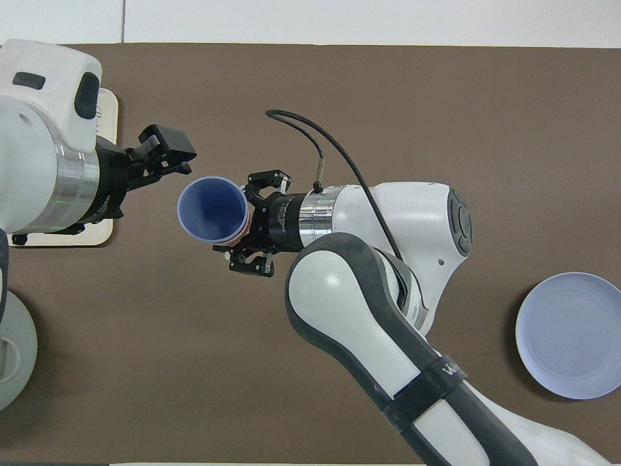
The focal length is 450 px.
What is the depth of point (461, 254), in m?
0.436
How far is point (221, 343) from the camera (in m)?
0.841
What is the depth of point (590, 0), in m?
0.916
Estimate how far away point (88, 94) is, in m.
0.305
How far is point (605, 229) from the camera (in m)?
0.854
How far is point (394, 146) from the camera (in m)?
0.882
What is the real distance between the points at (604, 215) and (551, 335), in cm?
25.1
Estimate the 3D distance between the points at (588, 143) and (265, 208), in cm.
68.2
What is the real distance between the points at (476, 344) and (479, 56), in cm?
56.0
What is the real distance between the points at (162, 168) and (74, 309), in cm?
54.6
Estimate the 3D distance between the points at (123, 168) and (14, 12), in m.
0.817
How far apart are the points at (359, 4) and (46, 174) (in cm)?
82.0
